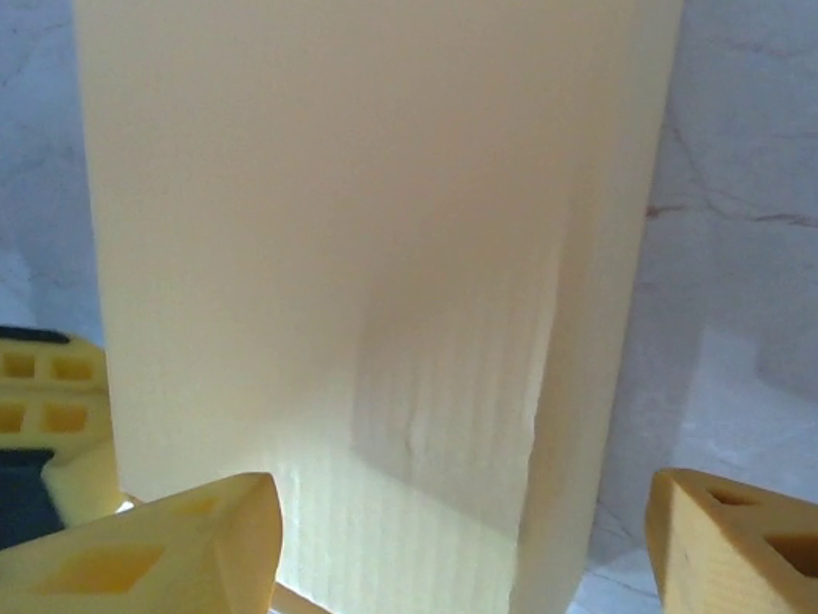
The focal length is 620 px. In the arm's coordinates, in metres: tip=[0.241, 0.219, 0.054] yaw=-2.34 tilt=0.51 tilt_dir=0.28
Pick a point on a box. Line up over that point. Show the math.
Box: at (367, 163)
Where the gripper would land: (461, 505)
Gap right in the picture ≈ -0.013 m
Gap up in the picture ≈ 0.051 m
Picture right, in the arm's axes = (cos(yaw), sin(yaw)) = (cos(-2.34), sin(-2.34)) = (-0.696, -0.718)
Picture up, in the arm's axes = (-sin(yaw), cos(yaw)) = (0.718, -0.696)
Move = gap right × picture right + gap up × picture up = -0.013 × (-0.696, -0.718) + 0.051 × (0.718, -0.696) = (0.046, -0.026) m
Goal = tip + move = (0.241, 0.219) + (0.046, -0.026) = (0.287, 0.193) m
Length of the move = √(0.046² + (-0.026)²) = 0.053 m
Lined up before moving (within 0.02 m)? 0.053 ≥ 0.02, so no
